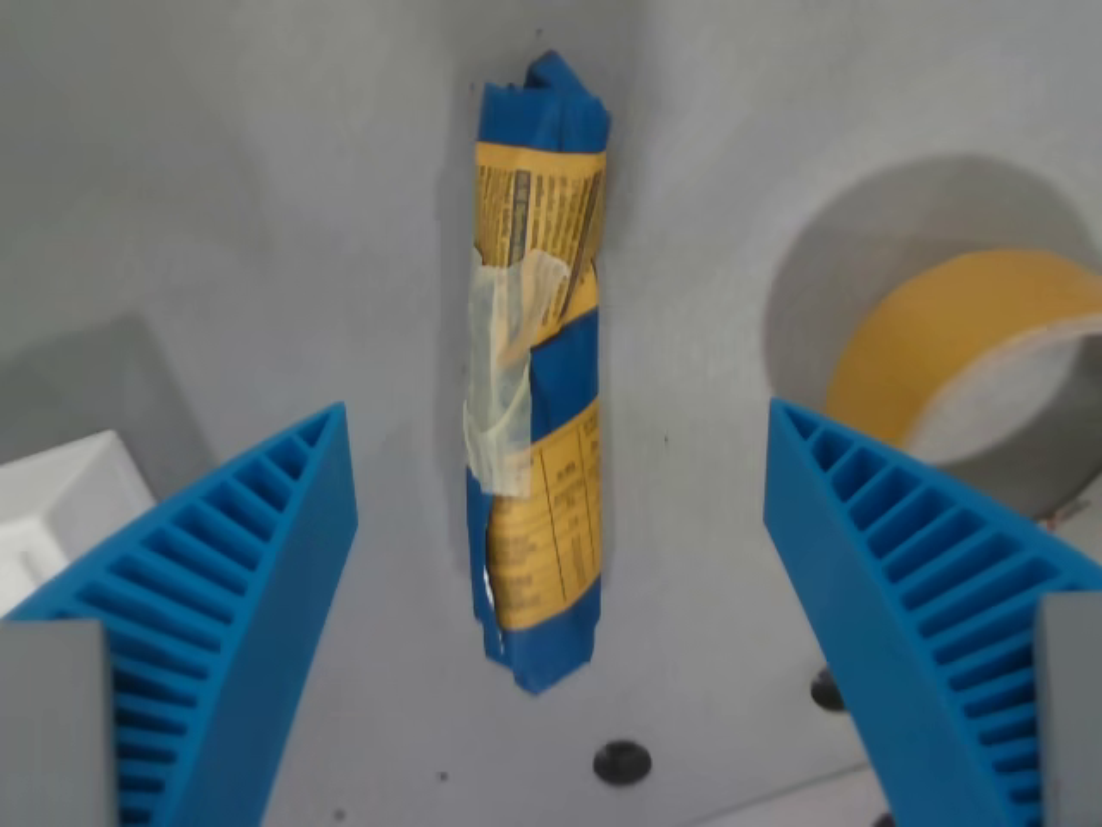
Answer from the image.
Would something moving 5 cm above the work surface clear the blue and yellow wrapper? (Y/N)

Y

